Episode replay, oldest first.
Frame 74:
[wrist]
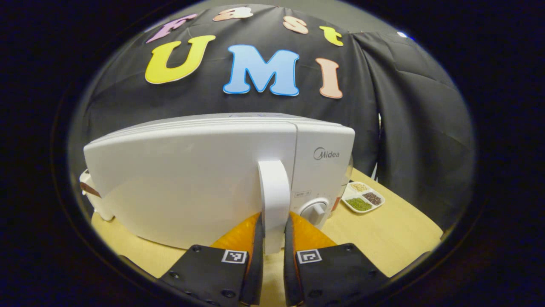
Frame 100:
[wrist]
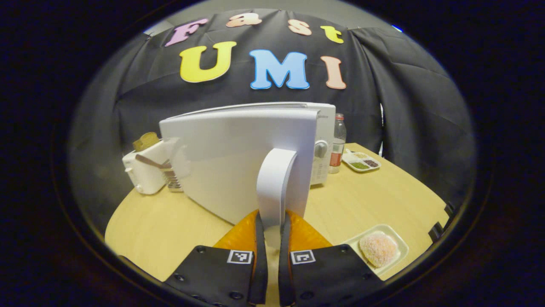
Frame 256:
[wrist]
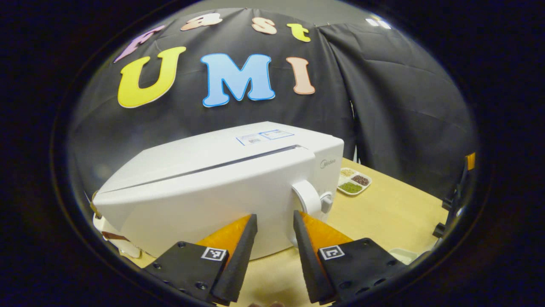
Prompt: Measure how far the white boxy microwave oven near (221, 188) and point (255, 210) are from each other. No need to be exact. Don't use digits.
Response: Five centimetres.

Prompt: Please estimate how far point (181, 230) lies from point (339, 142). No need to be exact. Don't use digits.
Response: Twenty-five centimetres.

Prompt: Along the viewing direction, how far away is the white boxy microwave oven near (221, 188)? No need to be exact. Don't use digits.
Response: Twelve centimetres.

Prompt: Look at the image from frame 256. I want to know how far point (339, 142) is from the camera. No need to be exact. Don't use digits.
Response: Eighteen centimetres.

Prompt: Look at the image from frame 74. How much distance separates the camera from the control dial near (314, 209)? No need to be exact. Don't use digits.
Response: Fourteen centimetres.

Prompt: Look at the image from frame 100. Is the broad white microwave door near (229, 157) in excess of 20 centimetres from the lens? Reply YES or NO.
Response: NO.

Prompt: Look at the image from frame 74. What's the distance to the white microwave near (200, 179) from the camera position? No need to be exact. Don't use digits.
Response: Ten centimetres.

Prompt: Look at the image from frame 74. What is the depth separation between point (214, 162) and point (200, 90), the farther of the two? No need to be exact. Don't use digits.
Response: Thirty-six centimetres.

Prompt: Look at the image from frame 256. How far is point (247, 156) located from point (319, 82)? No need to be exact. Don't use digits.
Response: Eighty-nine centimetres.

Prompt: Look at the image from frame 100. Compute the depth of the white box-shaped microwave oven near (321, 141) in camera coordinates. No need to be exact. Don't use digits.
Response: Thirty-two centimetres.

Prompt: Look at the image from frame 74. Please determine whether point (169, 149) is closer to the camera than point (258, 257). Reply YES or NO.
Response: NO.

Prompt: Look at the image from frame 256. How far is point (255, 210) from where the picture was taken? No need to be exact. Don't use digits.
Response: Fourteen centimetres.

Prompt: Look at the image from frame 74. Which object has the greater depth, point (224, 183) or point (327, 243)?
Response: Point (224, 183).

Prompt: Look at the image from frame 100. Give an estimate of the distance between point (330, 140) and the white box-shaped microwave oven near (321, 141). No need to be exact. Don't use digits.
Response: Three centimetres.

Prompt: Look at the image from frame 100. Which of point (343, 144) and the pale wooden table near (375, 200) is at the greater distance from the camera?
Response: Point (343, 144).

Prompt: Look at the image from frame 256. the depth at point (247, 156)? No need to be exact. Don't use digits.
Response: Sixteen centimetres.

